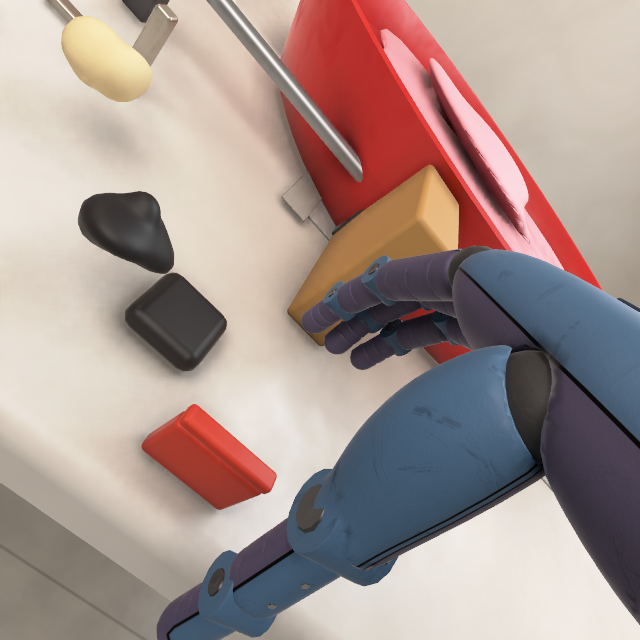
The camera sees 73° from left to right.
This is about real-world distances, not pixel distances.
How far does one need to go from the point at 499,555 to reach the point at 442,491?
35.2cm

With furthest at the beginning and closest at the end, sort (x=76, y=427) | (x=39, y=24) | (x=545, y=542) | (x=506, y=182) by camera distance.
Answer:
(x=506, y=182)
(x=545, y=542)
(x=39, y=24)
(x=76, y=427)

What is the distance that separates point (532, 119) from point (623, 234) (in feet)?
2.125

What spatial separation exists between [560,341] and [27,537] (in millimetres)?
953

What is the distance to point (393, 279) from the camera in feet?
0.545

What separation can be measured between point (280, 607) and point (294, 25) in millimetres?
552

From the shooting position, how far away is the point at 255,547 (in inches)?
4.47

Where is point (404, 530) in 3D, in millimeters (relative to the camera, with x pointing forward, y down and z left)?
(90, 44, -18)

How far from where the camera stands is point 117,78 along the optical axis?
0.212 meters

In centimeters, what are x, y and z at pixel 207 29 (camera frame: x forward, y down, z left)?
(44.7, -30.1, 11.7)

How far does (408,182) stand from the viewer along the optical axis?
34.2 cm

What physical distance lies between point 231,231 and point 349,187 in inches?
5.49

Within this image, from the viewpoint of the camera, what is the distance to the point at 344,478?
97mm

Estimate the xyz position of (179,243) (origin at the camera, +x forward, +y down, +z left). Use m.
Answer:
(0.271, -0.048, 0.088)

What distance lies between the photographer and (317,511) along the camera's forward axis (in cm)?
10.0

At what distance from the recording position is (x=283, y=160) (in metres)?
0.429

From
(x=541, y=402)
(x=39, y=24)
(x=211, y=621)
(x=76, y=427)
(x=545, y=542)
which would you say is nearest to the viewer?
(x=541, y=402)

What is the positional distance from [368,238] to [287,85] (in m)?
0.166

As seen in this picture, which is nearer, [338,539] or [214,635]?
[338,539]

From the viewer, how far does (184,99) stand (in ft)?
1.159

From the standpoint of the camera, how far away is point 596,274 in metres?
1.985

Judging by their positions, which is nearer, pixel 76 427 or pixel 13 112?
pixel 76 427

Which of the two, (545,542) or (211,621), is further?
(545,542)
